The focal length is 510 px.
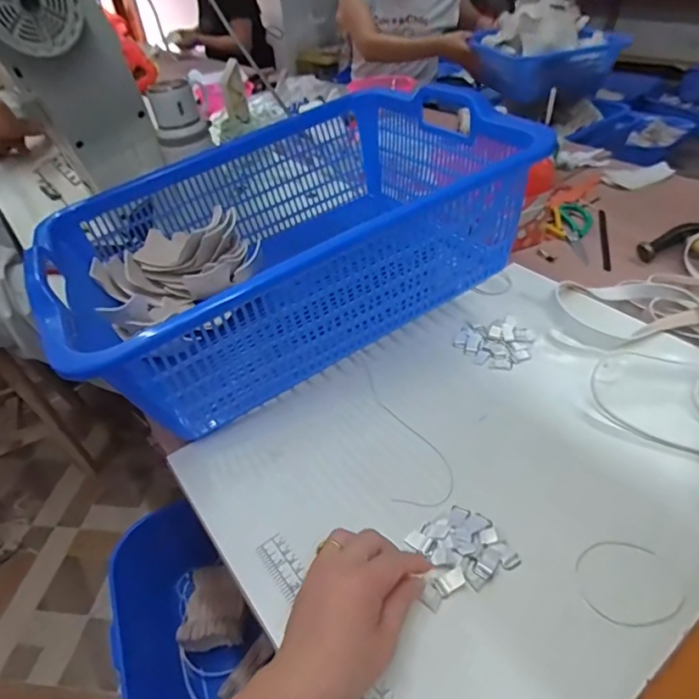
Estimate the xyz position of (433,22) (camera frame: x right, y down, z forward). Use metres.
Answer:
(0.260, -1.019, 1.589)

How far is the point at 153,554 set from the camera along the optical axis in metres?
1.122

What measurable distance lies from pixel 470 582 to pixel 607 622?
0.098 metres

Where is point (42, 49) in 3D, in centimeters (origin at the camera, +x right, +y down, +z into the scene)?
(-38.1, -37.2, 63.3)

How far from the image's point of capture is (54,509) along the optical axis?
1412 millimetres

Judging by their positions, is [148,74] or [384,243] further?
[148,74]

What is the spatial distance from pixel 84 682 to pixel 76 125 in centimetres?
106.8

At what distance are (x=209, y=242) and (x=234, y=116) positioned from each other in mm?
461

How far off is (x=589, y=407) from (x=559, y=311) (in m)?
0.153

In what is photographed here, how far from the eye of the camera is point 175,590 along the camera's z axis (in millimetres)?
1114

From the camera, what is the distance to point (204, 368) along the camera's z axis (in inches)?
18.31

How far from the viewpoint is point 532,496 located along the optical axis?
18.09 inches

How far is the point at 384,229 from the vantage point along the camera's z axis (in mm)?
477

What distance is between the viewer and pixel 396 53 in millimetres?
1532

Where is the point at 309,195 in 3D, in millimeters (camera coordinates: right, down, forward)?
(-64, -244, 809)

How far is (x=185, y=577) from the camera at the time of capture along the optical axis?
113.3cm

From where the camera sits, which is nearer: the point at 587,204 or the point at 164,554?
the point at 587,204

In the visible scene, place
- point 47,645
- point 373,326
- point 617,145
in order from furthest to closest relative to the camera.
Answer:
point 617,145
point 47,645
point 373,326

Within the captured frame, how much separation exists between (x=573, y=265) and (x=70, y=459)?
1.365m

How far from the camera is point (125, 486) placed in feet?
4.465

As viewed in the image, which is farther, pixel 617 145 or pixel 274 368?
pixel 617 145

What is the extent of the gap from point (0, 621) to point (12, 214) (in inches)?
35.49

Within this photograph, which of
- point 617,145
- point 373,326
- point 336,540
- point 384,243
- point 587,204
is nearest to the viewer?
point 336,540
